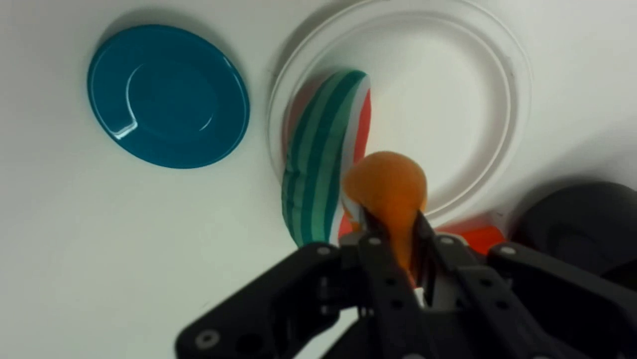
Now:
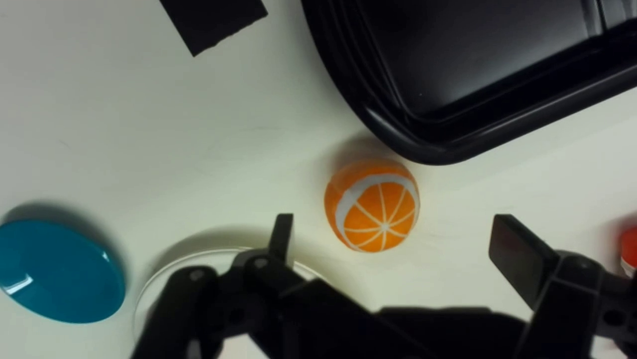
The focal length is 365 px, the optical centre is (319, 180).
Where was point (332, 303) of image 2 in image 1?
on the gripper
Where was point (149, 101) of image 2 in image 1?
out of view
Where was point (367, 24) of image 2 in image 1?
out of view
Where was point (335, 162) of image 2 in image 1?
out of view
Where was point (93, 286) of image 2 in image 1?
[212, 114]
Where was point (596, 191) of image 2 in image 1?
out of view
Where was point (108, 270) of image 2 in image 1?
[230, 81]
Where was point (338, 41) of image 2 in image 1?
out of view
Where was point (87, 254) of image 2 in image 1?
[200, 68]
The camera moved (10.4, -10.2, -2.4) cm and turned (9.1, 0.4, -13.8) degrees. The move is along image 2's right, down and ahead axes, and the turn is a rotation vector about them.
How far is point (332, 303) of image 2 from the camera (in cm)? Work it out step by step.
In image 1: it moves with the camera, so can't triangulate
Estimated depth ~ 9.0 cm
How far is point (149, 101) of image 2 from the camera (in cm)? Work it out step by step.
In image 1: out of view, so can't triangulate
Estimated depth ~ 22.3 cm
